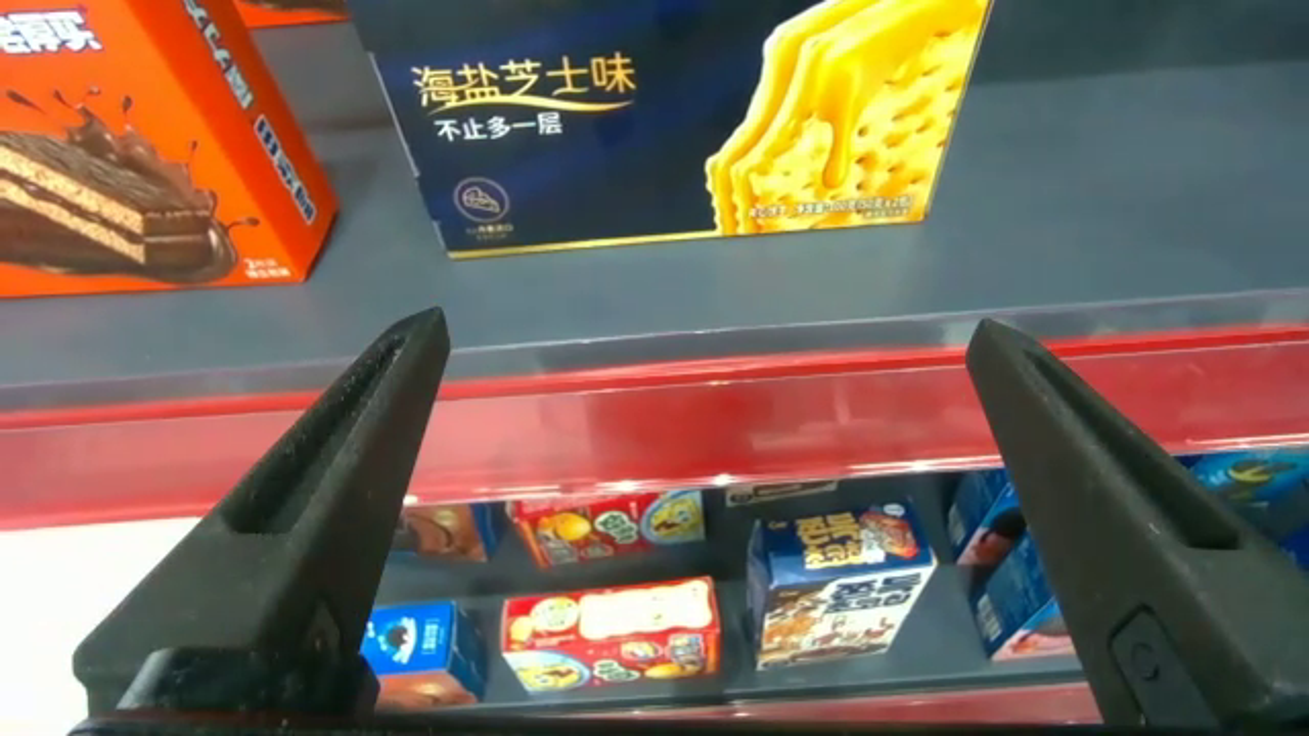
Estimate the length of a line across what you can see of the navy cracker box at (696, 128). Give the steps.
Physical span ≈ 20.0 cm
Edge pixels: (399, 128), (950, 128)
Apparent span = 950 - 399 = 551 px
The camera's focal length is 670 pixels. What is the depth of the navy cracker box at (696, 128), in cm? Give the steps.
Distance = focal length · physical span / apparent span = 670 · 20.0 / 551 = 24.3 cm
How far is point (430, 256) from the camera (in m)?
0.282
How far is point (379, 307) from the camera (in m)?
0.264
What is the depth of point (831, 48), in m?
0.220
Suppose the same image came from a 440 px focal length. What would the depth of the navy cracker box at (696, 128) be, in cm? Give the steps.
Distance = focal length · physical span / apparent span = 440 · 20.0 / 551 = 16.0 cm
